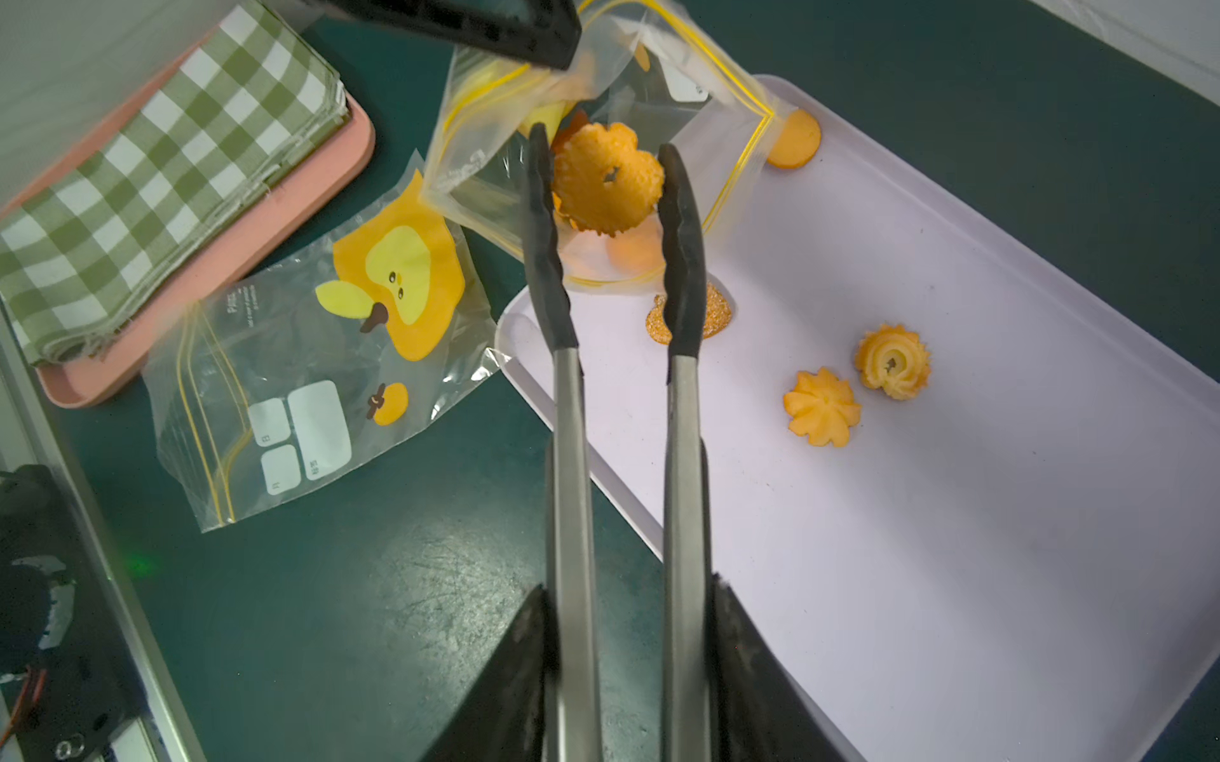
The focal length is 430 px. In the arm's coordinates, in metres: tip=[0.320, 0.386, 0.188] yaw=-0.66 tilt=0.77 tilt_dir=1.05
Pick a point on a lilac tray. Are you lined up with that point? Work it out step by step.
Lilac tray: at (957, 526)
Going straight down, the gripper lands at: (628, 615)
Gap right in the image ≈ 0.162 m
Gap up in the image ≈ 0.015 m
Image right, in the arm's axes = (cos(yaw), sin(yaw)) = (cos(-0.66), sin(-0.66)) = (0.790, -0.613)
Image up, in the arm's axes = (-sin(yaw), cos(yaw)) = (0.613, 0.790)
Move = gap right * image right + gap up * image up = 0.162 * (0.790, -0.613) + 0.015 * (0.613, 0.790) = (0.137, -0.087) m
Target = tip + move = (0.320, 0.386) + (0.137, -0.087) = (0.457, 0.299) m
Distance to move = sqrt(0.137^2 + (-0.087)^2) = 0.162 m
Lined up (within 0.02 m)? 0.162 >= 0.02, so no
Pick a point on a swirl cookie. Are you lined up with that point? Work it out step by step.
Swirl cookie: at (893, 361)
Going straight down, the gripper lands at: (628, 615)
Gap right in the image ≈ 0.140 m
Gap up in the image ≈ 0.104 m
Image right, in the arm's axes = (cos(yaw), sin(yaw)) = (cos(-0.66), sin(-0.66)) = (0.790, -0.613)
Image up, in the arm's axes = (-sin(yaw), cos(yaw)) = (0.613, 0.790)
Move = gap right * image right + gap up * image up = 0.140 * (0.790, -0.613) + 0.104 * (0.613, 0.790) = (0.174, -0.004) m
Target = tip + move = (0.320, 0.386) + (0.174, -0.004) = (0.494, 0.382) m
Distance to move = sqrt(0.174^2 + (-0.004)^2) = 0.174 m
Lined up (within 0.02 m)? 0.174 >= 0.02, so no
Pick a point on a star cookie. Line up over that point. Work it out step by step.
Star cookie: at (822, 407)
Going straight down, the gripper lands at: (628, 615)
Gap right in the image ≈ 0.094 m
Gap up in the image ≈ 0.077 m
Image right, in the arm's axes = (cos(yaw), sin(yaw)) = (cos(-0.66), sin(-0.66)) = (0.790, -0.613)
Image up, in the arm's axes = (-sin(yaw), cos(yaw)) = (0.613, 0.790)
Move = gap right * image right + gap up * image up = 0.094 * (0.790, -0.613) + 0.077 * (0.613, 0.790) = (0.121, 0.003) m
Target = tip + move = (0.320, 0.386) + (0.121, 0.003) = (0.441, 0.389) m
Distance to move = sqrt(0.121^2 + 0.003^2) = 0.121 m
Lined up to begin with (within 0.02 m)? 0.121 >= 0.02, so no
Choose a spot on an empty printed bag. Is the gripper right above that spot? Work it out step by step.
Empty printed bag: at (316, 369)
Going straight down, the gripper lands at: (628, 615)
Gap right in the image ≈ -0.248 m
Gap up in the image ≈ 0.111 m
Image right, in the arm's axes = (cos(yaw), sin(yaw)) = (cos(-0.66), sin(-0.66)) = (0.790, -0.613)
Image up, in the arm's axes = (-sin(yaw), cos(yaw)) = (0.613, 0.790)
Move = gap right * image right + gap up * image up = -0.248 * (0.790, -0.613) + 0.111 * (0.613, 0.790) = (-0.128, 0.240) m
Target = tip + move = (0.320, 0.386) + (-0.128, 0.240) = (0.192, 0.626) m
Distance to move = sqrt((-0.128)^2 + 0.240^2) = 0.272 m
Lined up (within 0.02 m)? 0.272 >= 0.02, so no
